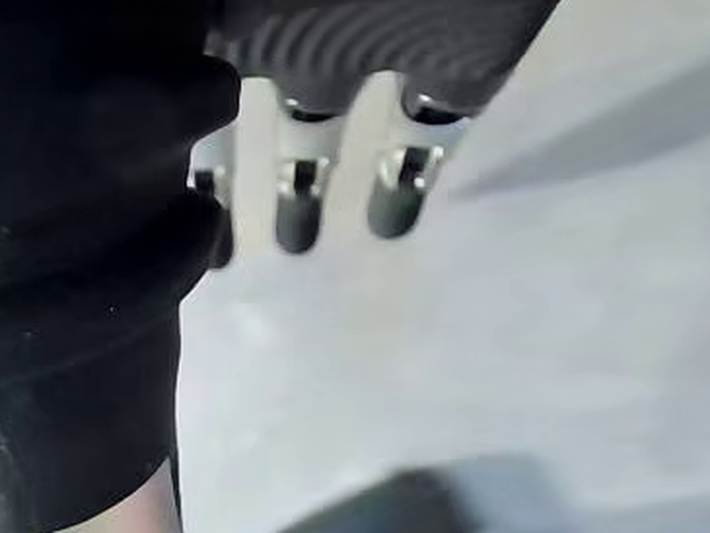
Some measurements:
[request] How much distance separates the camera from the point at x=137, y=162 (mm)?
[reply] 51
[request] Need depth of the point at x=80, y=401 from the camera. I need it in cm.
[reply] 5.7
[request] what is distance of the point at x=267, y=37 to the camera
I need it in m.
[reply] 0.077
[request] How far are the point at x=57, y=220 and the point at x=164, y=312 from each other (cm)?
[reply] 1.5
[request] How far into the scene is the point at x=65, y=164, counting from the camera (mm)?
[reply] 46
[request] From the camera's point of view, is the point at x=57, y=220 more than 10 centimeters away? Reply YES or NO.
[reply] NO
